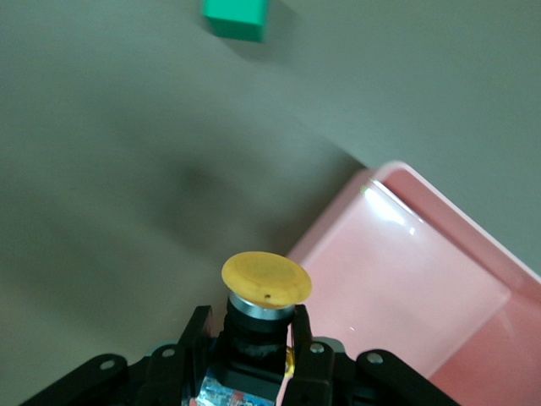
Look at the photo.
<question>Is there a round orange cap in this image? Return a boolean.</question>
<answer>true</answer>
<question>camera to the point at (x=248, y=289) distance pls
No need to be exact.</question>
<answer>13 centimetres</answer>
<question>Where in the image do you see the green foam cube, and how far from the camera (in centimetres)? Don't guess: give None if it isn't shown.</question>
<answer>(x=237, y=18), 28 centimetres</answer>
